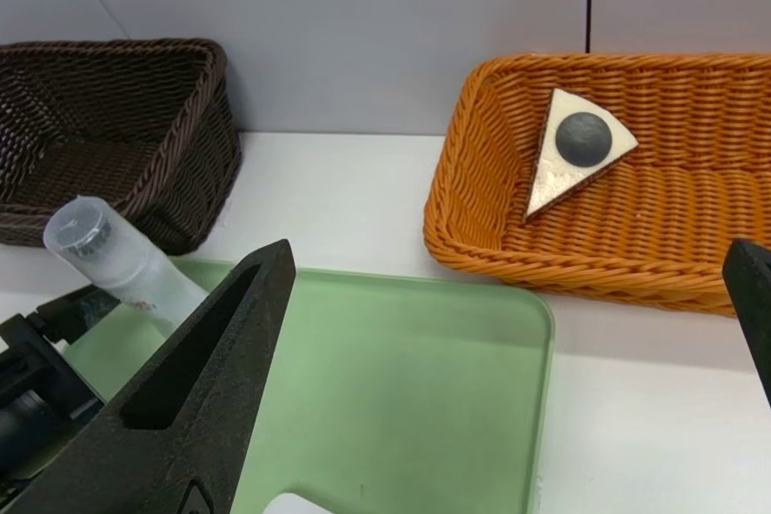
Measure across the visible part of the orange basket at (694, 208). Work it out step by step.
True size ≈ 18.1 cm
Opposite edges: (694, 56), (695, 310)
Size in the image = sqrt((695 - 694)^2 + (310 - 56)^2) = 254 px
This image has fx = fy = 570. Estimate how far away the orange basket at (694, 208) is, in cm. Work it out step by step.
Depth = focal length * true size / size in the image = 570 * 18.1 / 254 = 40.6 cm
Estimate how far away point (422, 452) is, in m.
0.366
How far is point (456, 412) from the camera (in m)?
0.378
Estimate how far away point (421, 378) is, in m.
0.396
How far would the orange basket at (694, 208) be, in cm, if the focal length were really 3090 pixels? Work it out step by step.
Depth = focal length * true size / size in the image = 3090 * 18.1 / 254 = 220.2 cm
